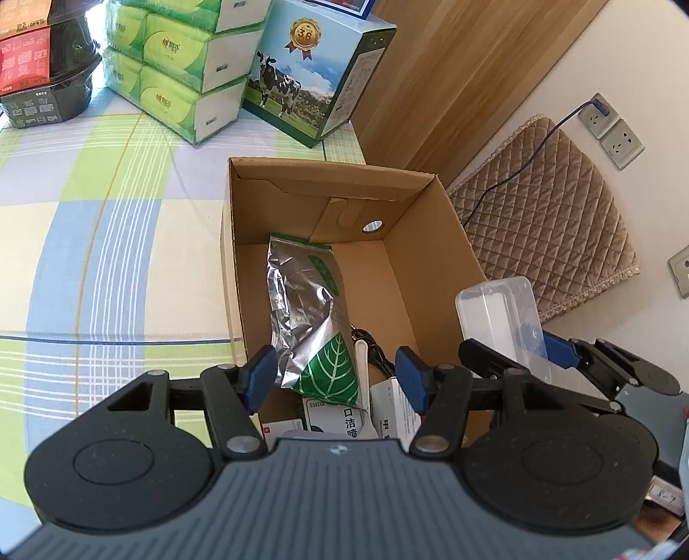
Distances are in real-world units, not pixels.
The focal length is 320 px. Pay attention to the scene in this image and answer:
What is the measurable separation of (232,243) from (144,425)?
15.2cm

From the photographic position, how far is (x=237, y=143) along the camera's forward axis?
0.41m

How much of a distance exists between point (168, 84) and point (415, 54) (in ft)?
1.46

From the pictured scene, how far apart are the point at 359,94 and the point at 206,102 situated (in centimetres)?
24.6

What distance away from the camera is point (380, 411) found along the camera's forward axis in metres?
0.26

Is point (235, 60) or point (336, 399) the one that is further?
point (235, 60)

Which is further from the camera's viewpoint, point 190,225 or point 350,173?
point 190,225

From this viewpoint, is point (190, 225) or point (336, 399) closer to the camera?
point (336, 399)

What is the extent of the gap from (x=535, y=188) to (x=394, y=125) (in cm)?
35.1

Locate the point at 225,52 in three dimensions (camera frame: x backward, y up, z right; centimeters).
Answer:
(-29.0, 25.7, -13.0)

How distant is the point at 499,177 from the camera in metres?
0.68

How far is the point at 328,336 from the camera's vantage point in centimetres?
26.9

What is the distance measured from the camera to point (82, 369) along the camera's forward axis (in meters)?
0.22

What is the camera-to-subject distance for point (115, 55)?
1.028 ft

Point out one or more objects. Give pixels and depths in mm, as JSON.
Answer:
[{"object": "checked tablecloth", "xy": [108, 216], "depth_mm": 298}]

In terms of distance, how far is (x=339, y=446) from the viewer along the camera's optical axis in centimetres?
5.9

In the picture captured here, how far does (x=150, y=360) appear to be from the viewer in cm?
25.7

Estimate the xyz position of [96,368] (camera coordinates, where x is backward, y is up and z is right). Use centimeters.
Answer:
(-23.0, -8.9, -22.7)
